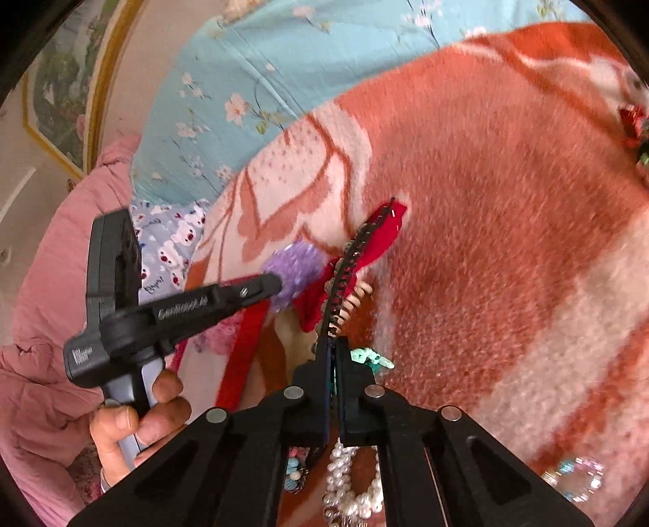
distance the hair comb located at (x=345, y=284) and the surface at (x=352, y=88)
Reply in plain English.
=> A straight line from the hair comb located at (x=345, y=284) to the surface at (x=352, y=88) would be 321 mm long.
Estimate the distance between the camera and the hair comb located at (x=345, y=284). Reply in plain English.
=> The distance between the lens and the hair comb located at (x=345, y=284) is 140 mm.
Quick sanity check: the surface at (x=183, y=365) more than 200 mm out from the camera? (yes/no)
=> Yes.
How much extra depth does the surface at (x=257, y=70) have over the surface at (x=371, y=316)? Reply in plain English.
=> Behind the surface at (x=371, y=316), at a greater camera distance, sits the surface at (x=257, y=70), by 100 mm.
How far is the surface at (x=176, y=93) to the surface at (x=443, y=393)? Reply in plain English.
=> The direct distance between the surface at (x=176, y=93) and the surface at (x=443, y=393) works out to 631 mm.
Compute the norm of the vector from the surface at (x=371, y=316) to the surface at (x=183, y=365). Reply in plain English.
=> The real-world distance between the surface at (x=371, y=316) and the surface at (x=183, y=365) is approximately 376 mm.
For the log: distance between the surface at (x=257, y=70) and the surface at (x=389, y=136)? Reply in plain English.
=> The Euclidean distance from the surface at (x=257, y=70) to the surface at (x=389, y=136) measures 267 mm.
